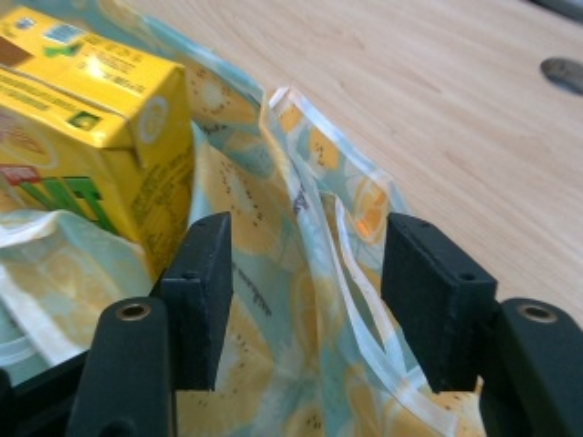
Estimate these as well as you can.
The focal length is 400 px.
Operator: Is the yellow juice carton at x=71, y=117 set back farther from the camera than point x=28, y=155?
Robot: No
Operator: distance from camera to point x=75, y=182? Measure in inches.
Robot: 4.9 inches
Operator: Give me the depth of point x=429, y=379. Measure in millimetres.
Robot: 81 millimetres
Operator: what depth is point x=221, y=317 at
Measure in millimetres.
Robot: 83 millimetres
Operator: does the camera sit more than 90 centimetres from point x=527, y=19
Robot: No
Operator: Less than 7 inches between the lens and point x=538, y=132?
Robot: No
